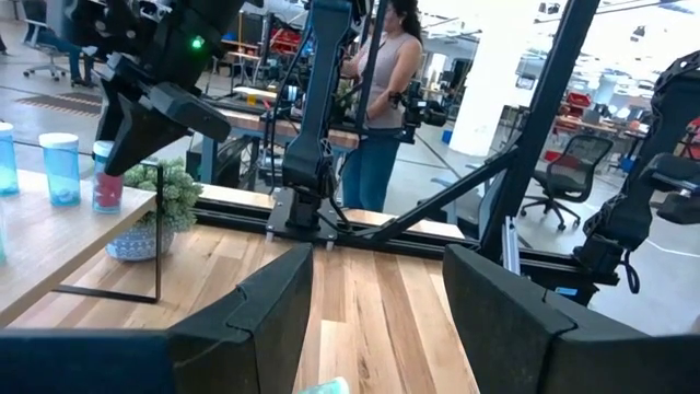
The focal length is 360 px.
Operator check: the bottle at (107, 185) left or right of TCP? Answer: Left
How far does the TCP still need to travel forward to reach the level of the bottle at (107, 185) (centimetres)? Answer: 20.2 cm
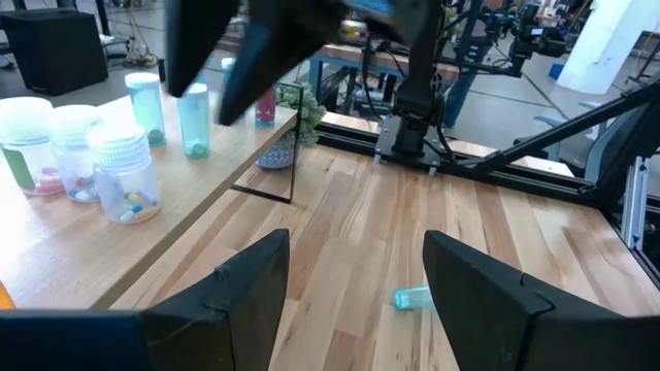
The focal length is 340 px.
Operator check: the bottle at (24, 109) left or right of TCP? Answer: Left
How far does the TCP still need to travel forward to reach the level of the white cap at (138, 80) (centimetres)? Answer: 19.9 cm
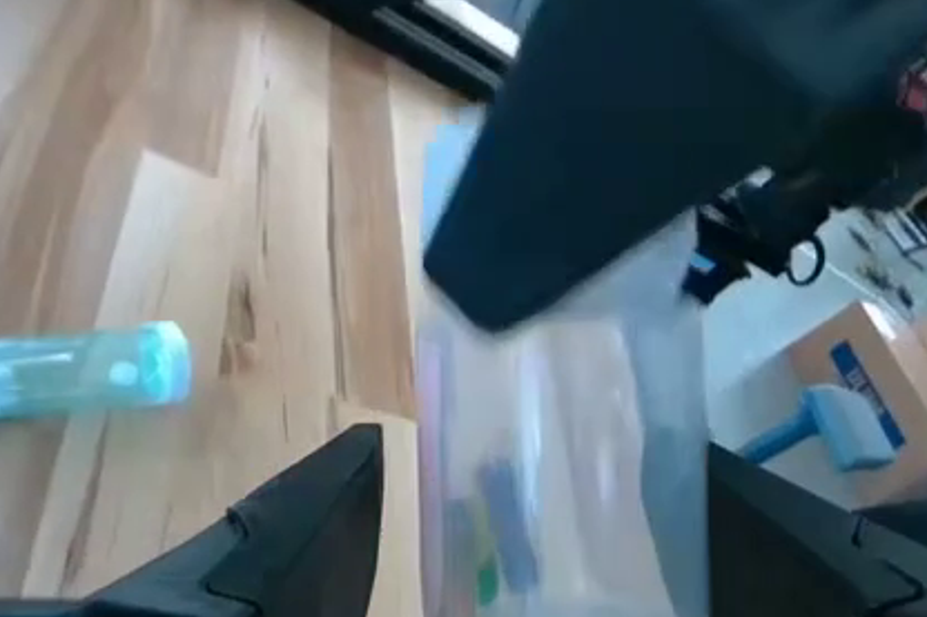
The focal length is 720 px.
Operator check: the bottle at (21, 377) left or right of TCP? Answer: Left
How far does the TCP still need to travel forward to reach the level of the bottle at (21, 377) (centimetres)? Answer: 9.3 cm
